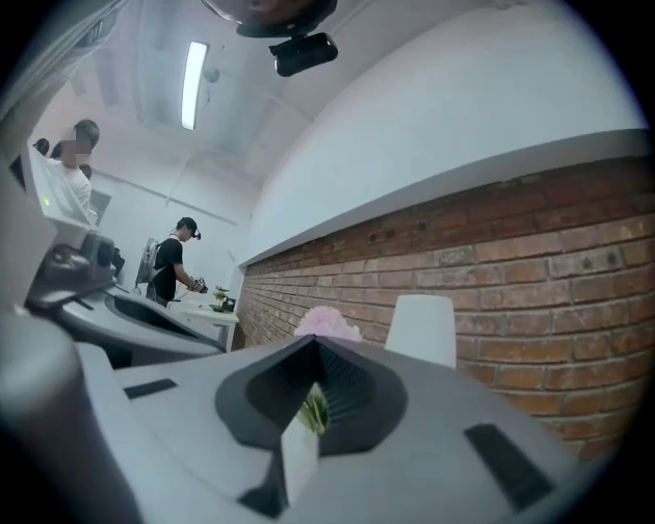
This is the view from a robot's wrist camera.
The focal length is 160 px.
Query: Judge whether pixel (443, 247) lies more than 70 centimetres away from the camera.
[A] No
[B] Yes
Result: [A]
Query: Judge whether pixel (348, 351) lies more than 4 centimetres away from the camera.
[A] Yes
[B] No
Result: [A]
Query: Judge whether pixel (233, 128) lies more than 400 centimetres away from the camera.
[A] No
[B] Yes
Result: [A]
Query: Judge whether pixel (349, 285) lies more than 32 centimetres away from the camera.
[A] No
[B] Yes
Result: [B]
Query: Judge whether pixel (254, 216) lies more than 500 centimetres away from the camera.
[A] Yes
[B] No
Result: [B]
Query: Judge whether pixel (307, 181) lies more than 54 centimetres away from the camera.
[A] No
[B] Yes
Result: [B]
